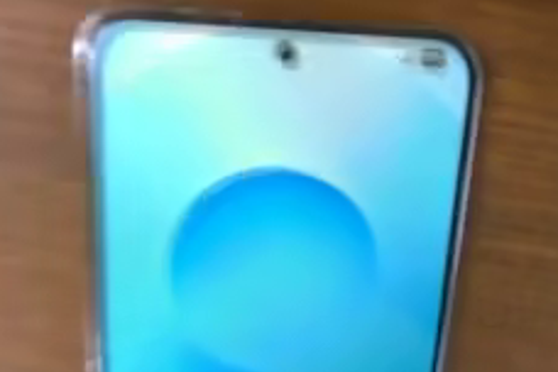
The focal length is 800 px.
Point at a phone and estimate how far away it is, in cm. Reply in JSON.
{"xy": [280, 130], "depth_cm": 14.9}
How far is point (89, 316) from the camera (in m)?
0.165
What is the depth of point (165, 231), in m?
0.156
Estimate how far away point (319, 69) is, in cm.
14.6
